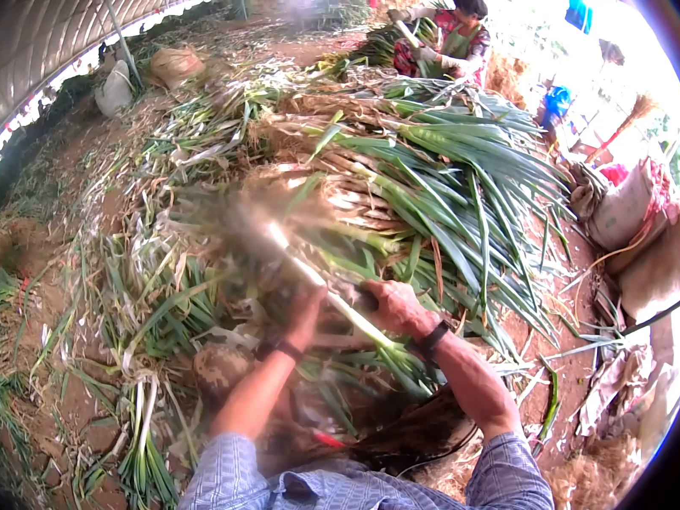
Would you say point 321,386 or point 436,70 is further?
point 436,70

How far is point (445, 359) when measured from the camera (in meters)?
0.373

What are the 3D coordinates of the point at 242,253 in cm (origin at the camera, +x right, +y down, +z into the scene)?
(-35.1, -0.6, 89.7)

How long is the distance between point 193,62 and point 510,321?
3.107 m

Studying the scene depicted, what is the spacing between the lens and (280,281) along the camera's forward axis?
2.942 feet

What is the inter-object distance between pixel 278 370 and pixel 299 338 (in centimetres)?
7.7

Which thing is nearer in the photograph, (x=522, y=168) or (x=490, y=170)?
(x=522, y=168)

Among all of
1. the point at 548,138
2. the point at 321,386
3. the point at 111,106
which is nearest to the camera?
the point at 321,386

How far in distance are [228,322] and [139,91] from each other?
2778 mm

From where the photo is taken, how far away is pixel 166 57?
1437 millimetres

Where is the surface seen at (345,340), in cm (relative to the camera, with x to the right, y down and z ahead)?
(1.5, 20.3, 60.0)

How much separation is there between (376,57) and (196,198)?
1.933 meters

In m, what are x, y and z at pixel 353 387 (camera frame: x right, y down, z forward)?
(0.054, 0.452, 0.809)

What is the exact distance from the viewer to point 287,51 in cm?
215.2

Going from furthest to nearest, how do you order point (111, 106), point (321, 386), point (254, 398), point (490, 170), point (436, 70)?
point (111, 106) → point (436, 70) → point (321, 386) → point (490, 170) → point (254, 398)

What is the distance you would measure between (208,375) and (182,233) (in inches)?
29.03

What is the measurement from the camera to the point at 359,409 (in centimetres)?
78.8

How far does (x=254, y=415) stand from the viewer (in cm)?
35.4

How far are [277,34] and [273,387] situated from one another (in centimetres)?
386.4

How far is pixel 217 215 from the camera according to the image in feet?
3.430

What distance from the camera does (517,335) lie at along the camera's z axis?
874 millimetres

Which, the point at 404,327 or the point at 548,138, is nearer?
the point at 404,327

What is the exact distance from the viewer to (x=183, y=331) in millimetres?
731
